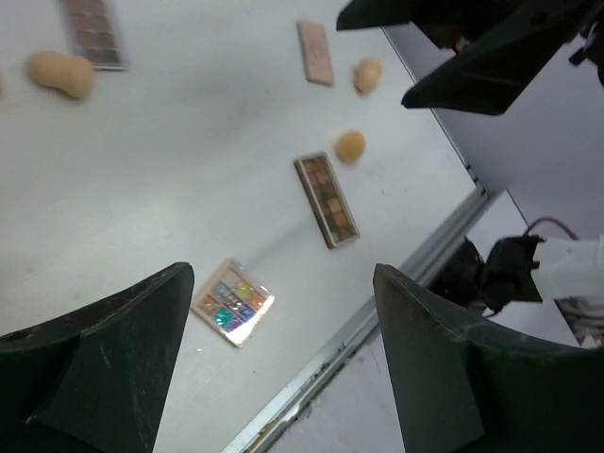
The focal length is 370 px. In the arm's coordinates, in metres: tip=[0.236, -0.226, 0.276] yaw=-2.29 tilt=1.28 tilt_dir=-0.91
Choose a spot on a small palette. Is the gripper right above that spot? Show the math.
Small palette: at (231, 302)
Where the gripper would land: (153, 323)
Error right in the picture ≈ 0.077 m
Error up in the picture ≈ 0.026 m
Picture right, in the arm's axes = (cos(yaw), sin(yaw)) = (cos(-2.29), sin(-2.29)) = (-0.659, -0.752)
Picture up, in the arm's axes = (-sin(yaw), cos(yaw)) = (0.752, -0.659)
Move = error right × picture right + error up × picture up = 0.077 × (-0.659, -0.752) + 0.026 × (0.752, -0.659) = (-0.031, -0.075) m
New position = tip + move = (0.236, -0.226) + (-0.031, -0.075) = (0.205, -0.301) m
Length of the move = √((-0.031)² + (-0.075)²) = 0.081 m
Lined up (within 0.02 m)? 0.081 ≥ 0.02, so no
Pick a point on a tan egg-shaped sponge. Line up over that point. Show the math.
Tan egg-shaped sponge: at (351, 143)
Where the gripper would land: (153, 323)
Error right in the picture ≈ 0.229 m
Error up in the picture ≈ 0.256 m
Picture right, in the arm's axes = (cos(yaw), sin(yaw)) = (cos(-2.29), sin(-2.29)) = (-0.659, -0.752)
Picture up, in the arm's axes = (-sin(yaw), cos(yaw)) = (0.752, -0.659)
Move = error right × picture right + error up × picture up = 0.229 × (-0.659, -0.752) + 0.256 × (0.752, -0.659) = (0.042, -0.341) m
New position = tip + move = (0.236, -0.226) + (0.042, -0.341) = (0.278, -0.567) m
Length of the move = √(0.042² + (-0.341)²) = 0.344 m
Lined up to begin with (within 0.02 m)? 0.344 ≥ 0.02, so no
